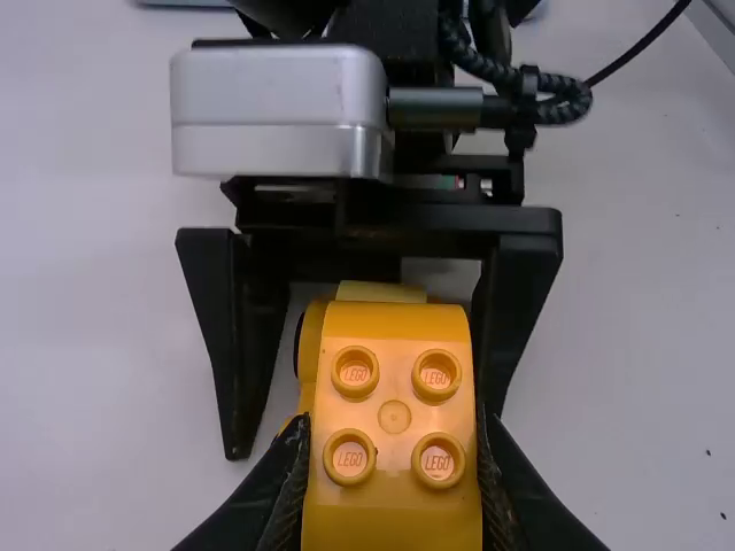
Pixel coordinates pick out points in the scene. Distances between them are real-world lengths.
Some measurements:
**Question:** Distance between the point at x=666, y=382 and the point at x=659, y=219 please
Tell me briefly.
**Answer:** Approximately 9.6 centimeters.

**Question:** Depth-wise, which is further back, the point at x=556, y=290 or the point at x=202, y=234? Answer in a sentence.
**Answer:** The point at x=556, y=290 is more distant.

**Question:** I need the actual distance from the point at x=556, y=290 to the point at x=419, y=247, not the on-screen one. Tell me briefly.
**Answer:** About 9.0 centimeters.

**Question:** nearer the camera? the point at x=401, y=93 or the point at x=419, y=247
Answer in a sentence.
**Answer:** The point at x=401, y=93 is in front.

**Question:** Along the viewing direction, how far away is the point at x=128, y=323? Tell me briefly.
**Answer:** Somewhere near 19.5 centimeters.

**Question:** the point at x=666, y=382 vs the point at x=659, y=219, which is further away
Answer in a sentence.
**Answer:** The point at x=659, y=219 is more distant.

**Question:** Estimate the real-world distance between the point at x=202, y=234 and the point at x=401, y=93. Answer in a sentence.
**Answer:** My estimate is 8.3 centimeters.

